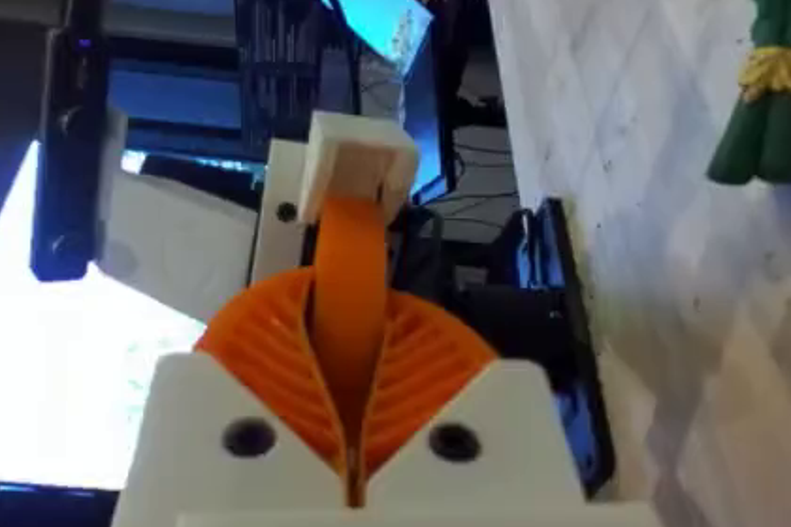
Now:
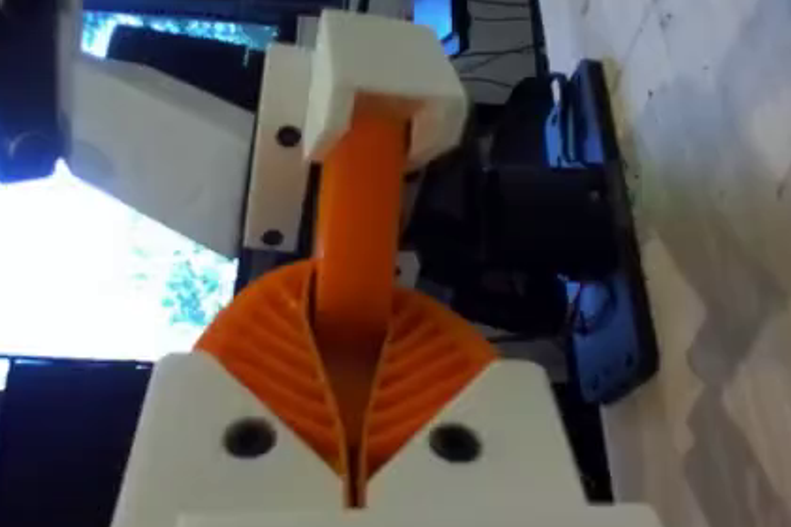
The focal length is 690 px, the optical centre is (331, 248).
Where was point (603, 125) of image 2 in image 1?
[563, 252]
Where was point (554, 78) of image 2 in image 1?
[523, 213]
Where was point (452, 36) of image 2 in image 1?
[441, 178]
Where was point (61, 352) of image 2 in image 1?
[45, 479]
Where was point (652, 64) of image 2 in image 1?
[599, 201]
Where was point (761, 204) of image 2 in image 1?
[684, 314]
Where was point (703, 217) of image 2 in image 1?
[643, 328]
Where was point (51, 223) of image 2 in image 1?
[50, 346]
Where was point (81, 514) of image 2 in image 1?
out of view
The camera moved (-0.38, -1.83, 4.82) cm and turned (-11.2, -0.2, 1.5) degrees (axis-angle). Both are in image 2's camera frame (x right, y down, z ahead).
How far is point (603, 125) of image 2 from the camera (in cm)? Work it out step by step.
Match in image 1: (563, 252)
Lens distortion: small
With the camera's turn undone = (563, 252) rotated by (11.2, 0.2, -1.5) degrees = (568, 109)
Disparity in x = 568 - 603 = -35 px
Pixels from centre = 568 - 331 = 237 px
Depth = (focal length * move right - pixels from centre * move ahead) / disparity = (690 * (-0.38) - 237 * 4.82) / (-35) = (-262.2 - 1142.34) / (-35) = -1404.54 / (-35) = 40.1 cm
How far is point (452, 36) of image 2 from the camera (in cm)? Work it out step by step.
Match in image 1: (441, 178)
Lens distortion: small
With the camera's turn undone = (441, 178) rotated by (11.2, 0.2, -1.5) degrees = (444, 34)
Disparity in x = 444 - 452 = -8 px, too small to triangulate
Depth: about 93.7 cm
